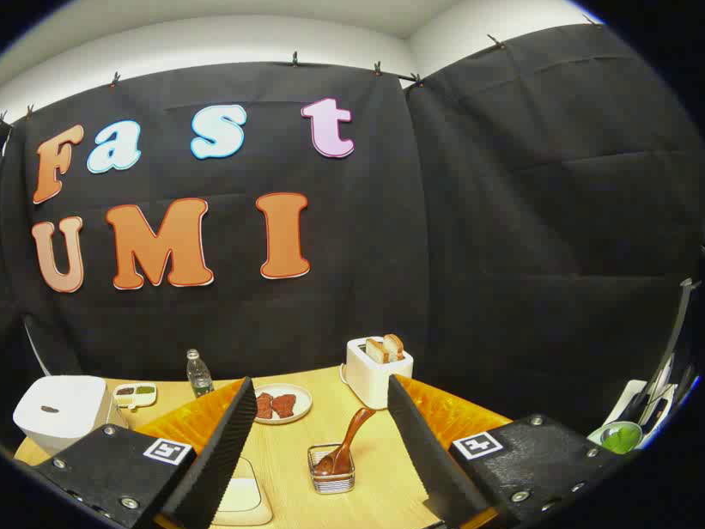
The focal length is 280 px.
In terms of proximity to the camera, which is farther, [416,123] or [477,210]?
[416,123]

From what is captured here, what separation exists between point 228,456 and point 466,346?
38.06 inches

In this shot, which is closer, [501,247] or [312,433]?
[312,433]

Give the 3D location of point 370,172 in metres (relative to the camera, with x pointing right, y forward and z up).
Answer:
(0.074, 0.949, 0.382)

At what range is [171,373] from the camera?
0.734 meters

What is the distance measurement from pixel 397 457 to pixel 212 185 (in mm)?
964

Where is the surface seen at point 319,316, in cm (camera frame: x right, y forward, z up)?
(-11.3, 92.6, -20.5)

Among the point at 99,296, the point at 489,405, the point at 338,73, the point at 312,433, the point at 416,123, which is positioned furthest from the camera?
the point at 416,123

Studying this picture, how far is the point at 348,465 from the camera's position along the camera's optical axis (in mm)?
320

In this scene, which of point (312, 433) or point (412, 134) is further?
point (412, 134)

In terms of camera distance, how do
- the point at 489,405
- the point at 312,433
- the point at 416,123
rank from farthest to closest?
the point at 416,123, the point at 489,405, the point at 312,433

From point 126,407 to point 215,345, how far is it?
1.336ft

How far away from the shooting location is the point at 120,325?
0.655 m

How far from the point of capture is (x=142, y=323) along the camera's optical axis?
0.688 metres

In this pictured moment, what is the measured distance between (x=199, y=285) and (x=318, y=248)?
415 millimetres

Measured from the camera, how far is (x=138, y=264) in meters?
0.672

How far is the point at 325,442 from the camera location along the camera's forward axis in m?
0.483

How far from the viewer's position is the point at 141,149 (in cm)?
63.0

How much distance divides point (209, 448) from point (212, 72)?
119.0cm

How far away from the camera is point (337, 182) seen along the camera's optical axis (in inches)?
35.80

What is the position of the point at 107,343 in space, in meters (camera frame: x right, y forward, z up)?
(-0.851, 0.634, -0.331)

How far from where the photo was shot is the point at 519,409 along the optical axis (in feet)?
2.185

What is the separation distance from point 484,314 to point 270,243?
76.0 centimetres
